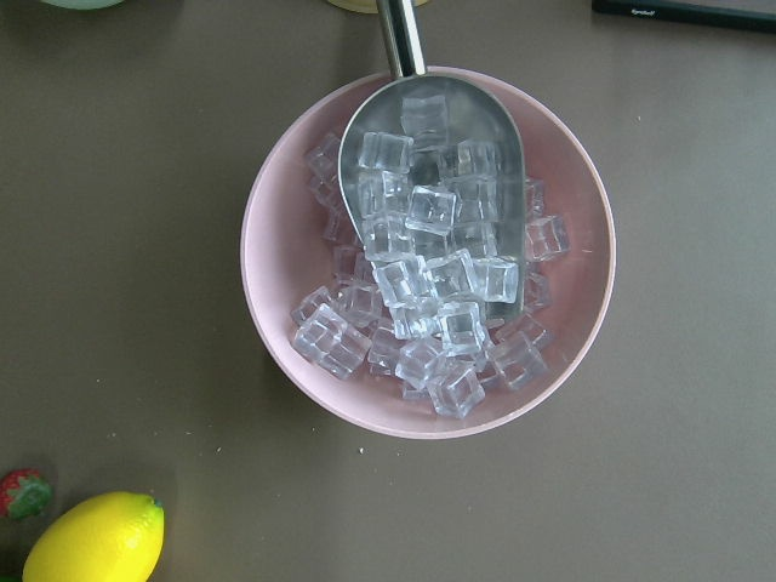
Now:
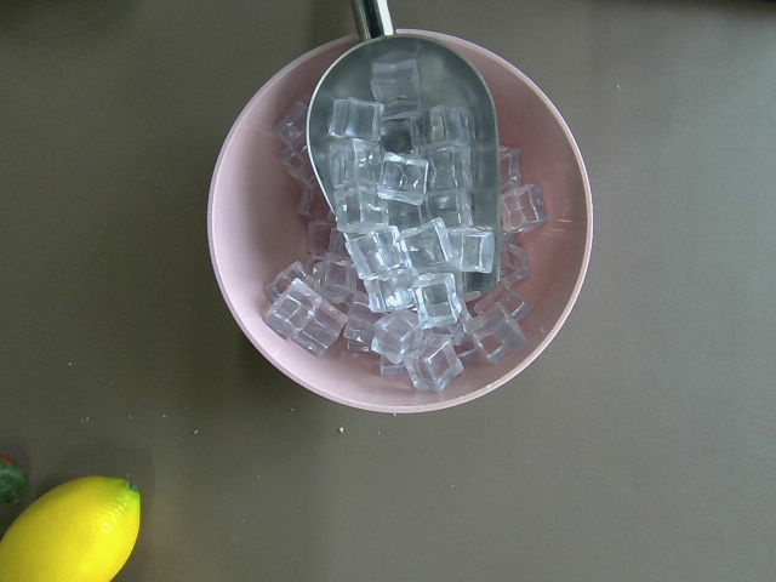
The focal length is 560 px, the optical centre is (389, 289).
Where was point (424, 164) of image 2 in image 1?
[452, 197]
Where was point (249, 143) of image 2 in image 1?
[281, 172]
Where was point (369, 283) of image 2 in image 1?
[394, 310]
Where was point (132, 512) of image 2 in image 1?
[157, 528]
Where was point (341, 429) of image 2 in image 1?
[361, 450]
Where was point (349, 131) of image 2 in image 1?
[379, 164]
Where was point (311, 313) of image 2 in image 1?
[336, 338]
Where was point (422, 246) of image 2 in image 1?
[448, 276]
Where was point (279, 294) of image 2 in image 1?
[305, 318]
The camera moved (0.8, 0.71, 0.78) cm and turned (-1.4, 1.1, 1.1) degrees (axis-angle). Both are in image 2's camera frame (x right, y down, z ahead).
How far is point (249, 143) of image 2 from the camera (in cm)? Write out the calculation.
In image 1: (281, 172)
Lens distortion: small
Corrected for the turn = (281, 172) rotated by (1.4, -1.1, -1.1) degrees = (267, 159)
Shift in x = 267 - 249 = 18 px
Pixels from centre = 267 - 389 = -122 px
Depth = (focal length × move right - pixels from centre × move ahead) / shift = (560 × 0.8 - (-122) × 0.78) / 18 = (448 - (-95.16)) / 18 = 543.16 / 18 = 30.2 cm
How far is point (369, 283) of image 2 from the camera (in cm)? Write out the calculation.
In image 1: (394, 310)
Lens distortion: small
Corrected for the turn = (394, 310) rotated by (1.4, -1.1, -1.1) degrees = (384, 296)
Shift in x = 384 - 369 = 15 px
Pixels from centre = 384 - 389 = -5 px
Depth = (focal length × move right - pixels from centre × move ahead) / shift = (560 × 0.8 - (-5) × 0.78) / 15 = (448 - (-3.9)) / 15 = 451.9 / 15 = 30.1 cm
